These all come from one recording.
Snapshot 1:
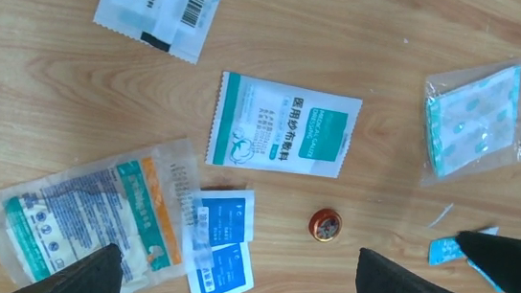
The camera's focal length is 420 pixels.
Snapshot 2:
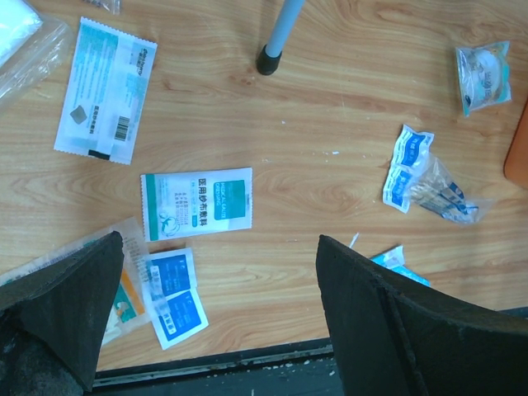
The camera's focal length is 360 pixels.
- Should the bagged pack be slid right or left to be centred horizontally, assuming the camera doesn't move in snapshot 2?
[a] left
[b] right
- a
